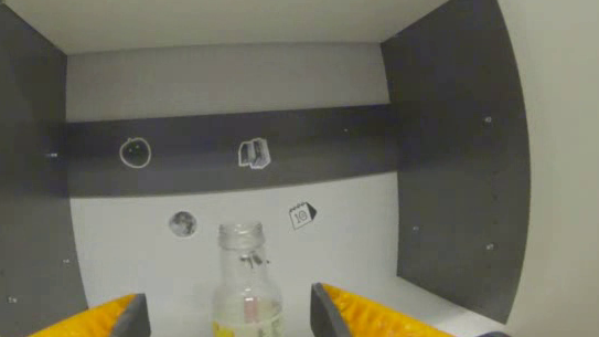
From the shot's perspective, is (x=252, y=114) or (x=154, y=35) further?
(x=252, y=114)

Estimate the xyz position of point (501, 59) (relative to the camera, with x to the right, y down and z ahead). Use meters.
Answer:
(0.226, -0.119, 0.322)

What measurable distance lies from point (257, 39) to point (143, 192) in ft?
0.990

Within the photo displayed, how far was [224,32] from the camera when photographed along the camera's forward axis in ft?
1.423

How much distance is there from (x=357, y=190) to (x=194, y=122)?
27.7 centimetres

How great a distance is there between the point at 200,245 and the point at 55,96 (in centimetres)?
31.6

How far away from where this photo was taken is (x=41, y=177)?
0.337 meters

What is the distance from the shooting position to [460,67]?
39.2 cm

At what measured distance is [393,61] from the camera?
53.3 centimetres

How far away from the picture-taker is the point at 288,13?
393mm

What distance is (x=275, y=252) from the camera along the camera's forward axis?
0.522 m

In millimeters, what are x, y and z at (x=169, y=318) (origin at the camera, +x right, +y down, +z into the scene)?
(-184, 274, 479)

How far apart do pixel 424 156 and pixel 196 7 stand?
0.384m

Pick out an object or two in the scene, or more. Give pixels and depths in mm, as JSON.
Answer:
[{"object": "bottle", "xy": [248, 308], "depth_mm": 282}]

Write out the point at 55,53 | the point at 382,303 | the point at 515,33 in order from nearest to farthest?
the point at 515,33 → the point at 55,53 → the point at 382,303

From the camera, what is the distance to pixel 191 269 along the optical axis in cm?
48.7

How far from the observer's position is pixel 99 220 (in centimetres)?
44.4

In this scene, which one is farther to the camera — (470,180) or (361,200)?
(361,200)
